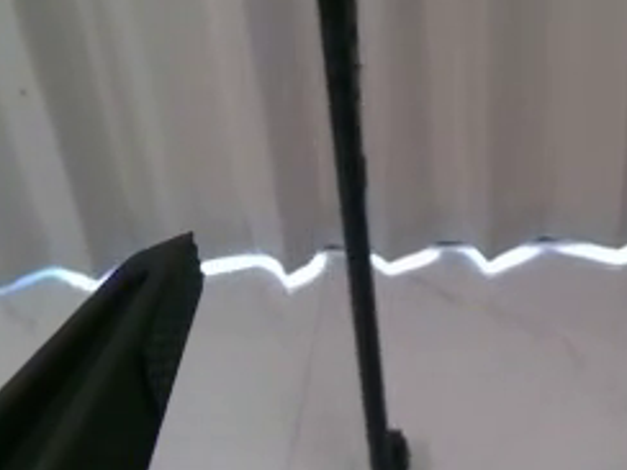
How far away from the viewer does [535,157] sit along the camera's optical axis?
1435 millimetres

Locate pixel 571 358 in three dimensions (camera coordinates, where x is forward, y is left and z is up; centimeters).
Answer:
(129.3, -41.3, -19.8)

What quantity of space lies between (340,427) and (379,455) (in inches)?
12.30

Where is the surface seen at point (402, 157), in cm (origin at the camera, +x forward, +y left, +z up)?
(144.4, -15.6, 12.9)

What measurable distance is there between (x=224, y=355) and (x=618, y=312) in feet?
2.174

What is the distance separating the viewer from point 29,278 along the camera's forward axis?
158.8 cm

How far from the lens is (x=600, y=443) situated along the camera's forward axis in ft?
3.688

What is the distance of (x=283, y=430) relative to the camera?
1.220 m

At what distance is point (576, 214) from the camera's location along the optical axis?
1.487 metres

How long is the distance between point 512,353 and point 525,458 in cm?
23.7

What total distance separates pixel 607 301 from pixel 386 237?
41.3cm

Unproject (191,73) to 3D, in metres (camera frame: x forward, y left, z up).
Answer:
(1.392, 0.183, 0.252)

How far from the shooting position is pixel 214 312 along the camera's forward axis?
1.478 meters

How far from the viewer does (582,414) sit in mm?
1176

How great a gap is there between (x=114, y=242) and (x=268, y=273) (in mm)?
272

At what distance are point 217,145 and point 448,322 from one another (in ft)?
1.599

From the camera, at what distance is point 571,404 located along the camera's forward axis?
47.08 inches

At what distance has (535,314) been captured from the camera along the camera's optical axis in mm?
1402
